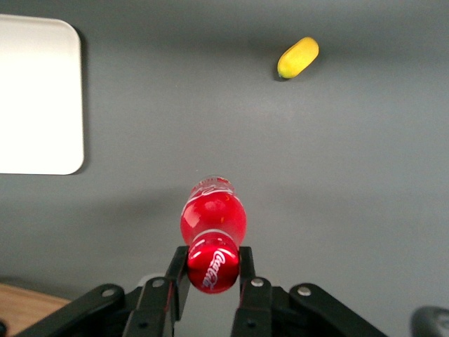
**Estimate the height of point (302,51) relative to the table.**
around 0.048 m

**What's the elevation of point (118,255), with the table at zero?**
around 0.000 m

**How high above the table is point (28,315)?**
around 0.064 m

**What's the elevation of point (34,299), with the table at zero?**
around 0.025 m

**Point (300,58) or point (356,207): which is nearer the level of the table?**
point (356,207)

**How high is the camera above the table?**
around 0.523 m

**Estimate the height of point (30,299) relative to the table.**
around 0.027 m

